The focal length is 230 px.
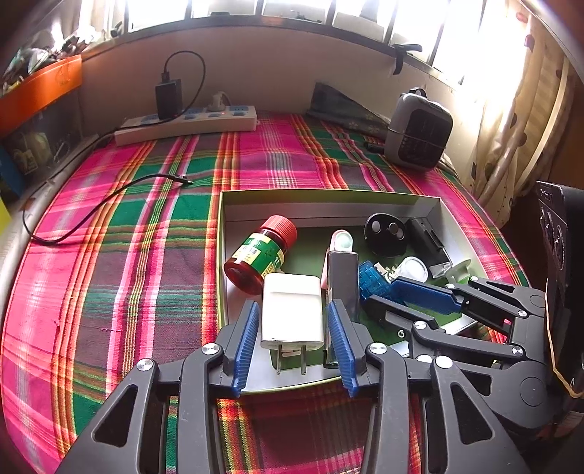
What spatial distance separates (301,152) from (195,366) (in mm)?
294

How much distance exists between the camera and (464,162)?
1.513 feet

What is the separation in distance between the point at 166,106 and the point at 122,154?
0.346 feet

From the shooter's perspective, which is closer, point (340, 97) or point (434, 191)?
point (434, 191)

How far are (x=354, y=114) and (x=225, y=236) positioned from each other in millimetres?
390

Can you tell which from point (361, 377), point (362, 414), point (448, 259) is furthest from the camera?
point (448, 259)

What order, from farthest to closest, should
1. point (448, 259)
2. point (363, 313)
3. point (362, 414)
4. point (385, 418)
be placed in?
point (448, 259) → point (363, 313) → point (362, 414) → point (385, 418)

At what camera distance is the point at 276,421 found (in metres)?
0.106

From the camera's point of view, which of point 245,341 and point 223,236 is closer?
point 245,341

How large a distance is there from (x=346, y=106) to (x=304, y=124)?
0.336 ft

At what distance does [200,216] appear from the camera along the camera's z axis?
0.644 feet

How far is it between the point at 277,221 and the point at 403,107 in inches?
11.39

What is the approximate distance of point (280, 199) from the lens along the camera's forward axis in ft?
0.615

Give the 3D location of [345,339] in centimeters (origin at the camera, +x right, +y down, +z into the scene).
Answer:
(2.2, 3.8, 8.6)

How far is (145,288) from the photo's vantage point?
14.6 cm

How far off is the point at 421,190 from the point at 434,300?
23.7 centimetres

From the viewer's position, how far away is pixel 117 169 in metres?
0.233

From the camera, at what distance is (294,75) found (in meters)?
0.356

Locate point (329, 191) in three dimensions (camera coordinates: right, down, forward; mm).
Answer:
(33, -49, 191)

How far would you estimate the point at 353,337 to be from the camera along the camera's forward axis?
8.5cm

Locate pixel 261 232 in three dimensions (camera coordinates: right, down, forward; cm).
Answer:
(-2.0, -1.0, 15.4)

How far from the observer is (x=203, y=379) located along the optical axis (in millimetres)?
62

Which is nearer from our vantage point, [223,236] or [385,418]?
[385,418]
